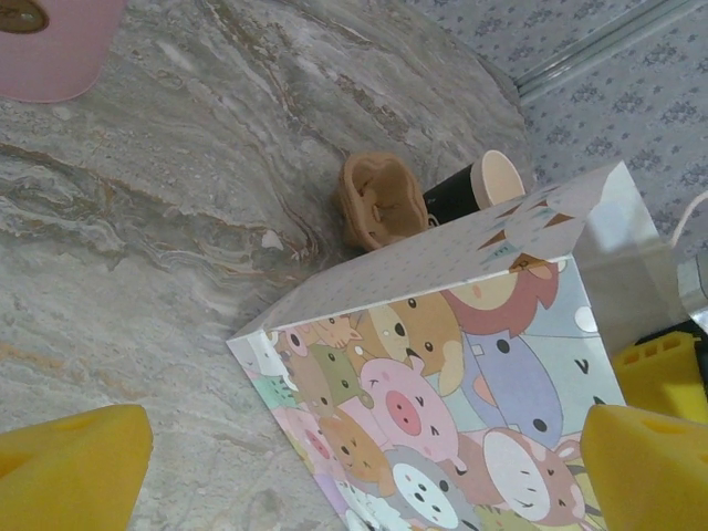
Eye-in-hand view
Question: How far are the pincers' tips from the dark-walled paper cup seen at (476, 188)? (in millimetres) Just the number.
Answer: 405

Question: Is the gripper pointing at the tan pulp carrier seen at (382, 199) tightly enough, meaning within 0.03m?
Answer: no

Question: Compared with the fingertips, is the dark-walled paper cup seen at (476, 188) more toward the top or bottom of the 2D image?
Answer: top

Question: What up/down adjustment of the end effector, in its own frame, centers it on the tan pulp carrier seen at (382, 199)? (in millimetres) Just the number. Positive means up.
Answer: -68

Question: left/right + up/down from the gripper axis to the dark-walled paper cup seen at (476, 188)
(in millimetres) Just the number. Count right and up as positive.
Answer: [118, -53]

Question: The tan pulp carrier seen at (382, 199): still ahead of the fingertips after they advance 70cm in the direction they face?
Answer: no

